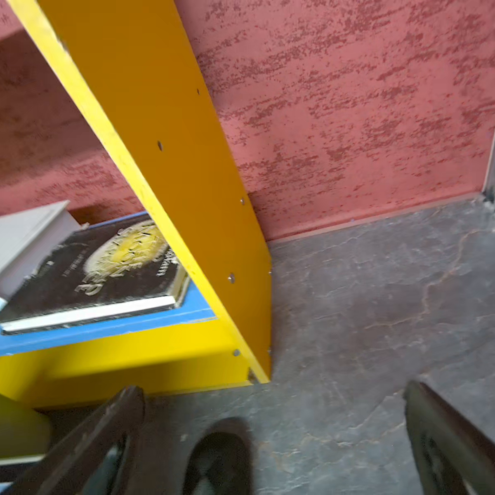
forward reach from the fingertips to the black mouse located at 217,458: 3 inches
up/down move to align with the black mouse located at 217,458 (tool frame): down: 8 inches
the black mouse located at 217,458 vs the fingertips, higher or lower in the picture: lower
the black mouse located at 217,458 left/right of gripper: left
